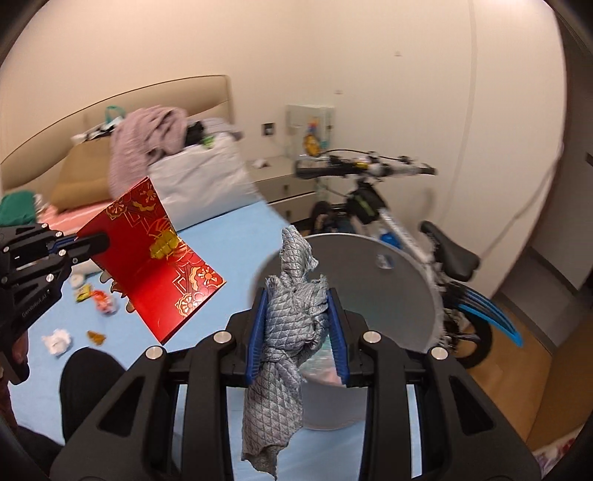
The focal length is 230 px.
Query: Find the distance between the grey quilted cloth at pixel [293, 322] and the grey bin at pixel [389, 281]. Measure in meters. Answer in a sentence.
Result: The Euclidean distance from the grey quilted cloth at pixel [293, 322] to the grey bin at pixel [389, 281] measures 0.260 meters.
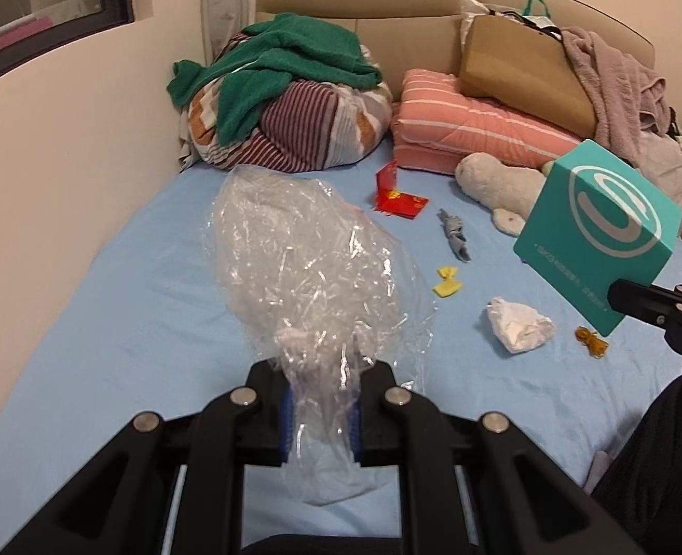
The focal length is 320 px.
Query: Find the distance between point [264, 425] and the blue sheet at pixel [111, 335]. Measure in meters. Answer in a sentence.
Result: The Euclidean distance from point [264, 425] to the blue sheet at pixel [111, 335] measures 0.533 meters.
